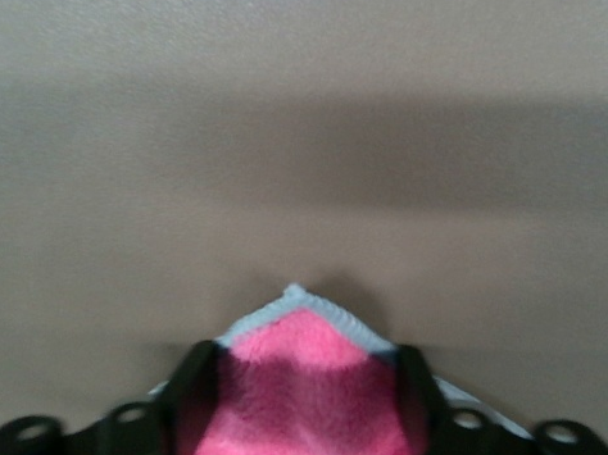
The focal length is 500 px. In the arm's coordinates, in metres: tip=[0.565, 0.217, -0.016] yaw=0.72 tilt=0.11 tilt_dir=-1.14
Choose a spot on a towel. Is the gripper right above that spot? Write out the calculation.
Towel: at (303, 391)
Where the gripper would land: (311, 368)
Offset right in the picture ≈ 0.000 m
Offset up in the picture ≈ 0.009 m, after correcting for the viewing angle (in raw pixels, the point is below the landing spot)
Picture right, in the arm's axes = (cos(yaw), sin(yaw)) = (cos(0.72), sin(0.72)) = (0.752, 0.659)
Picture up, in the arm's axes = (-sin(yaw), cos(yaw)) = (-0.659, 0.752)
Move = offset right × picture right + offset up × picture up = 0.000 × (0.752, 0.659) + 0.009 × (-0.659, 0.752) = (-0.006, 0.007) m
New position = tip + move = (0.565, 0.217) + (-0.006, 0.007) = (0.559, 0.224) m
Length of the move = √((-0.006)² + 0.007²) = 0.009 m
Lined up (within 0.02 m)? 0.009 < 0.02, so yes
